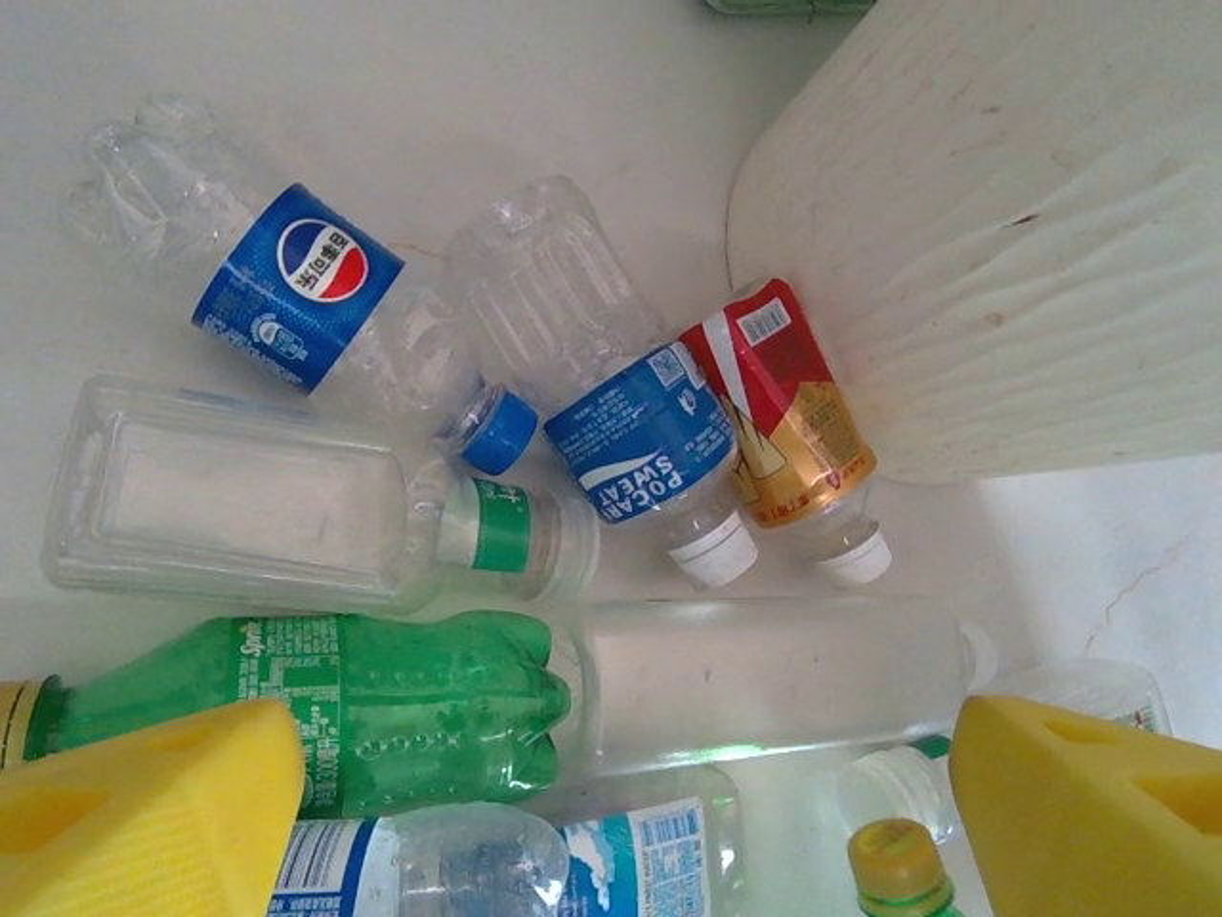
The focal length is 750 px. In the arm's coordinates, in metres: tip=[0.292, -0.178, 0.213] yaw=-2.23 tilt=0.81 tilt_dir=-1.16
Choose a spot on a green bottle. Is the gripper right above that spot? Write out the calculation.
Green bottle: pixel (363, 707)
Going straight down, the gripper lands at: (407, 685)
Error right in the image ≈ -0.012 m
Error up in the image ≈ -0.004 m
Image right, in the arm's axes = (cos(yaw), sin(yaw)) = (cos(-2.23), sin(-2.23)) = (-0.612, -0.790)
Image up, in the arm's axes = (-sin(yaw), cos(yaw)) = (0.790, -0.612)
Move = error right × image right + error up × image up = -0.012 × (-0.612, -0.790) + (-0.004) × (0.790, -0.612) = (0.004, 0.012) m
Goal = tip + move = (0.292, -0.178) + (0.004, 0.012) = (0.296, -0.166) m
Distance to move = √(0.004² + 0.012²) = 0.013 m
Lined up (within 0.02 m)? 0.013 < 0.02, so yes
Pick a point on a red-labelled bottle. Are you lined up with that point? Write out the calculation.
Red-labelled bottle: pixel (793, 411)
Going straight down, the gripper lands at: (407, 685)
Error right in the image ≈ 0.144 m
Error up in the image ≈ 0.099 m
Image right, in the arm's axes = (cos(yaw), sin(yaw)) = (cos(-2.23), sin(-2.23)) = (-0.612, -0.790)
Image up, in the arm's axes = (-sin(yaw), cos(yaw)) = (0.790, -0.612)
Move = error right × image right + error up × image up = 0.144 × (-0.612, -0.790) + 0.099 × (0.790, -0.612) = (-0.010, -0.174) m
Goal = tip + move = (0.292, -0.178) + (-0.010, -0.174) = (0.282, -0.352) m
Distance to move = √((-0.010)² + (-0.174)²) = 0.174 m
Lined up (within 0.02 m)? 0.174 ≥ 0.02, so no
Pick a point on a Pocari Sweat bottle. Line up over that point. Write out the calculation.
Pocari Sweat bottle: pixel (611, 411)
Going straight down, the gripper lands at: (407, 685)
Error right in the image ≈ 0.065 m
Error up in the image ≈ 0.089 m
Image right, in the arm's axes = (cos(yaw), sin(yaw)) = (cos(-2.23), sin(-2.23)) = (-0.612, -0.790)
Image up, in the arm's axes = (-sin(yaw), cos(yaw)) = (0.790, -0.612)
Move = error right × image right + error up × image up = 0.065 × (-0.612, -0.790) + 0.089 × (0.790, -0.612) = (0.031, -0.106) m
Goal = tip + move = (0.292, -0.178) + (0.031, -0.106) = (0.323, -0.284) m
Distance to move = √(0.031² + (-0.106)²) = 0.110 m
Lined up already (within 0.02 m)? 0.110 ≥ 0.02, so no
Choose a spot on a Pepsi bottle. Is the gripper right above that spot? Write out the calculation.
Pepsi bottle: pixel (296, 268)
Going straight down, the gripper lands at: (407, 685)
Error right in the image ≈ -0.040 m
Error up in the image ≈ 0.121 m
Image right, in the arm's axes = (cos(yaw), sin(yaw)) = (cos(-2.23), sin(-2.23)) = (-0.612, -0.790)
Image up, in the arm's axes = (-sin(yaw), cos(yaw)) = (0.790, -0.612)
Move = error right × image right + error up × image up = -0.040 × (-0.612, -0.790) + 0.121 × (0.790, -0.612) = (0.120, -0.042) m
Goal = tip + move = (0.292, -0.178) + (0.120, -0.042) = (0.412, -0.220) m
Distance to move = √(0.120² + (-0.042)²) = 0.127 m
Lined up (within 0.02 m)? 0.127 ≥ 0.02, so no
